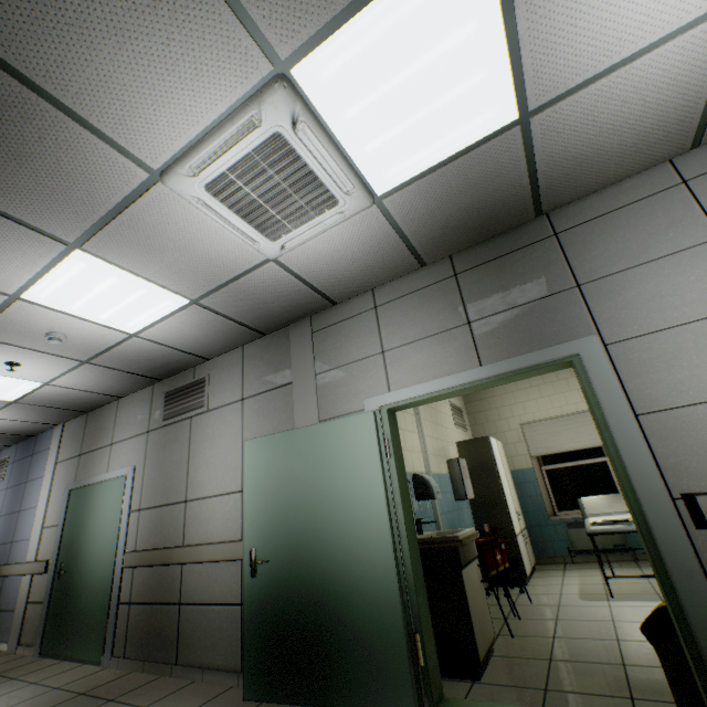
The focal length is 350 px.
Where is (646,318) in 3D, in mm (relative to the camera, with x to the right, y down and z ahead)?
(1940, -230, 2338)

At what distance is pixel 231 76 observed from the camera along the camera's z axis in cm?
173

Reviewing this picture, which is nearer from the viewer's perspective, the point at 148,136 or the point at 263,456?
the point at 148,136

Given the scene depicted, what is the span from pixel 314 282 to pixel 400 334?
950 mm

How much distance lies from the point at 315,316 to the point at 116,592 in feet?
13.5

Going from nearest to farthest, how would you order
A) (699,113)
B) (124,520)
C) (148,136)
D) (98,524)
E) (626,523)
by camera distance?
(148,136), (699,113), (626,523), (124,520), (98,524)

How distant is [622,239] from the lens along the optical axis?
100 inches

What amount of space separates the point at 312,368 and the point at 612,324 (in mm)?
2563

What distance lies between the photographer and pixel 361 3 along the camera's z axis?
1.55 m

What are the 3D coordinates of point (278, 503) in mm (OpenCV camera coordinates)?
(-672, 1349, 3186)

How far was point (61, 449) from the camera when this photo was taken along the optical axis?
611cm

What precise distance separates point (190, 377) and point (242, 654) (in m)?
3.11

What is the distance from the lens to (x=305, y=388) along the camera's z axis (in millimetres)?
3645

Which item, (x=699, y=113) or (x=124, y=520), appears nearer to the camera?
(x=699, y=113)

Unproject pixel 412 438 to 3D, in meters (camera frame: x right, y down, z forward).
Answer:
(0.75, 1.07, 4.48)

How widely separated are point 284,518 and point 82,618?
366 cm

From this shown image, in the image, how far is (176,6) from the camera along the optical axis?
1473 mm

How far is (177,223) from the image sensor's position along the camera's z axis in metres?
2.52

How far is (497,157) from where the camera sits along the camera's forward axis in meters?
2.33

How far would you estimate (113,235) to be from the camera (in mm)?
2547

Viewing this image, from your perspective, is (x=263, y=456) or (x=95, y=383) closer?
(x=263, y=456)

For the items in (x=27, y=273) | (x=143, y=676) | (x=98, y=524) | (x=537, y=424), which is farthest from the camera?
(x=537, y=424)

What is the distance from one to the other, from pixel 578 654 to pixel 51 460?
779 cm
